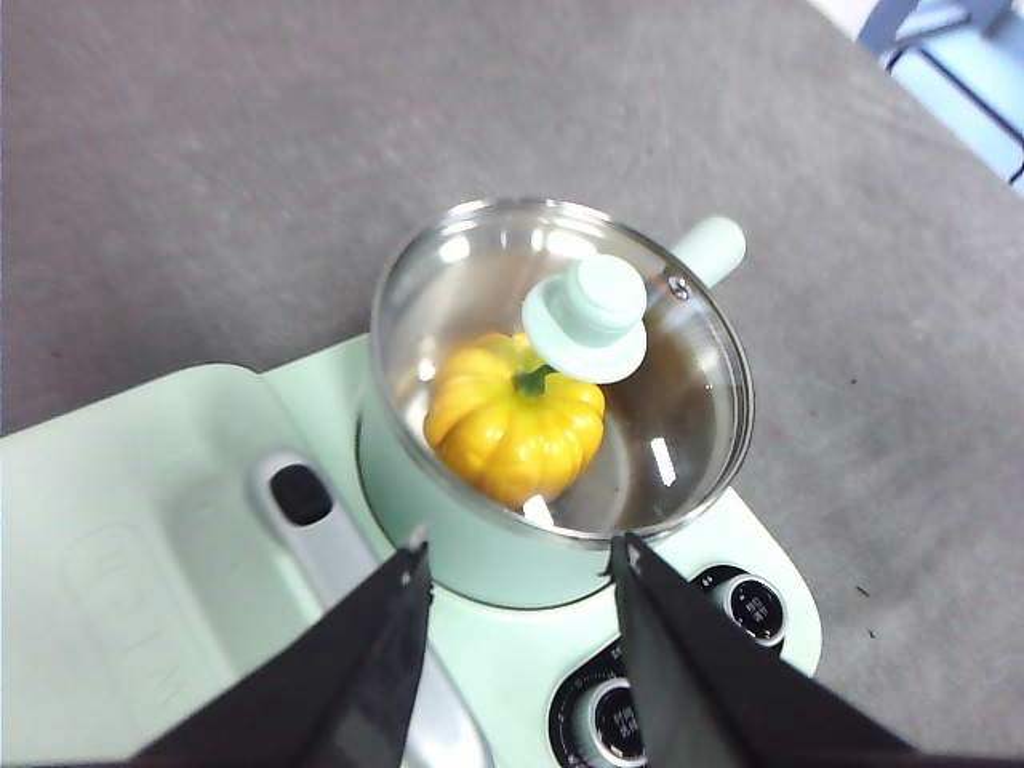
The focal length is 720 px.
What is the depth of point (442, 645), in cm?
30.3
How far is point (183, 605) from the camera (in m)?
0.254
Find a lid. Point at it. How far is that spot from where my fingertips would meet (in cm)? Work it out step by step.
Where the fingertips would meet: pixel (529, 559), depth ≈ 12.3 cm
Lid: pixel (560, 368), depth ≈ 26.1 cm
Ahead = object depth − fingertip depth = 26.1 − 12.3 = 13.8 cm
Right of the fingertips ≈ 1.2 cm
Down from the fingertips ≈ -3.5 cm
Straight-line distance = √(ahead² + right² + down²) = √(13.8² + 1.2² + (-3.5)²) = 14.3 cm
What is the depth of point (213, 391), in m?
0.297
